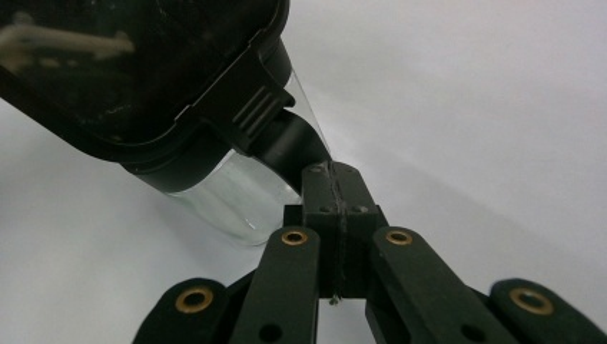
Work out which of the point at (x=179, y=168) and the point at (x=398, y=96) is closer to the camera.
Options: the point at (x=398, y=96) | the point at (x=179, y=168)
=> the point at (x=179, y=168)
How far is the point at (x=228, y=20) located from the point at (x=179, y=168)?
Options: 4.7 centimetres | 3.2 centimetres
=> 4.7 centimetres
Let me know the depth of the point at (x=507, y=257).
Options: 22.2 centimetres | 3.9 centimetres | 12.4 centimetres | 6.9 centimetres
=> 12.4 centimetres
